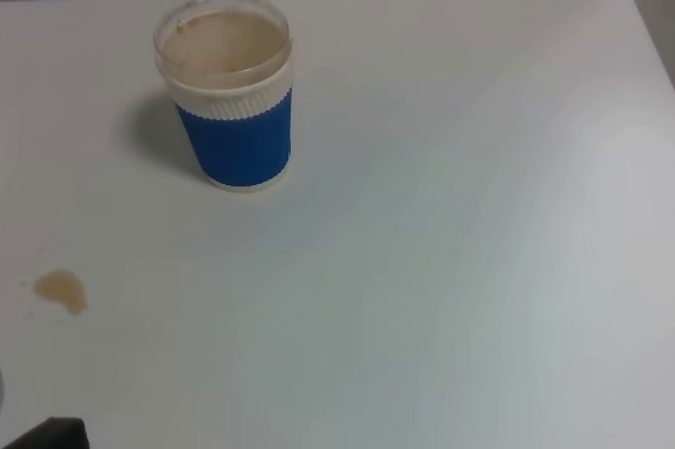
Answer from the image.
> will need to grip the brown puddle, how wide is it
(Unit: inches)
0.7
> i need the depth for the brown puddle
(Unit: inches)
16.1
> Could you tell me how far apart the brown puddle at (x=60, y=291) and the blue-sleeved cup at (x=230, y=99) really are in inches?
5.5
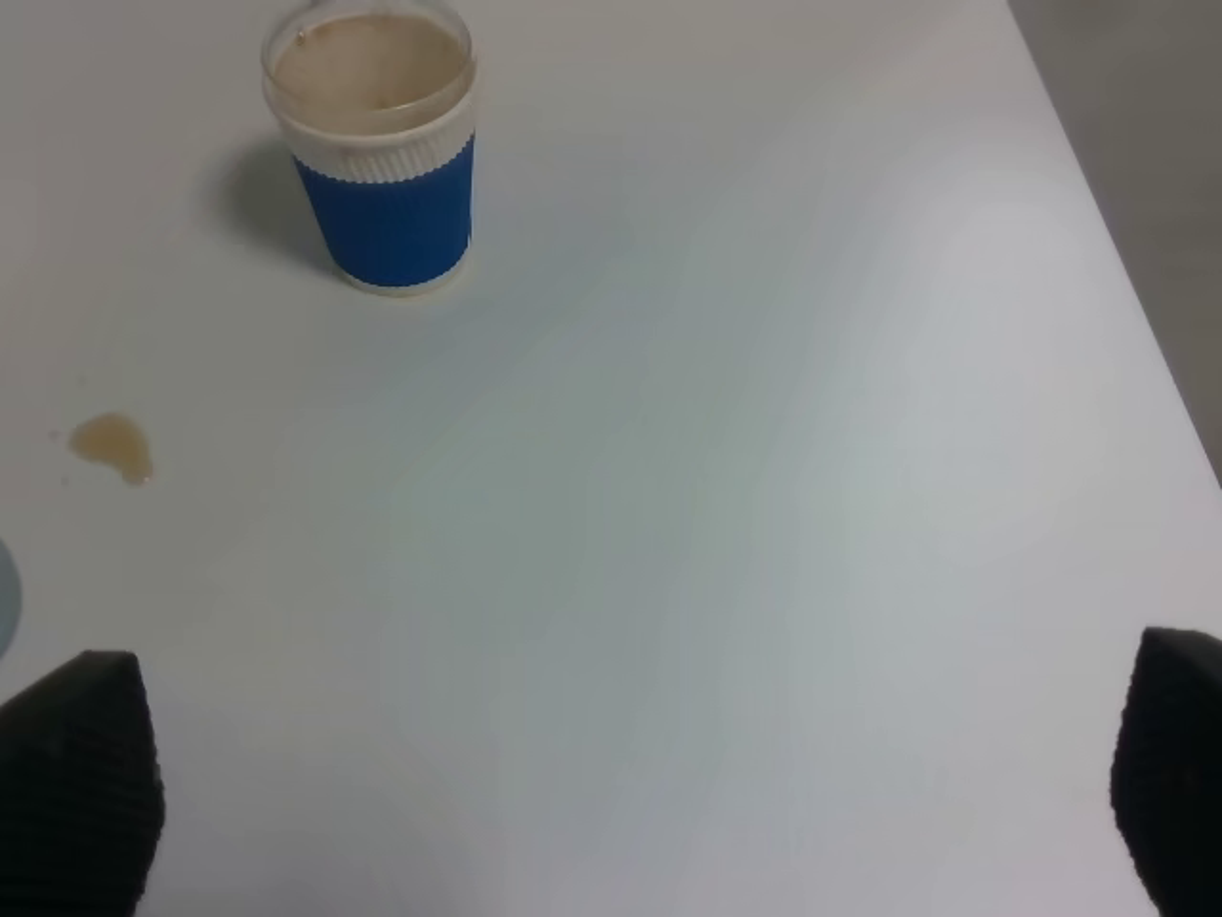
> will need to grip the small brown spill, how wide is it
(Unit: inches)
0.8
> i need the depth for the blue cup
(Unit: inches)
15.8
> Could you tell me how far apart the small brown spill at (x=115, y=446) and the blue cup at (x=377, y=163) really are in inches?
5.4
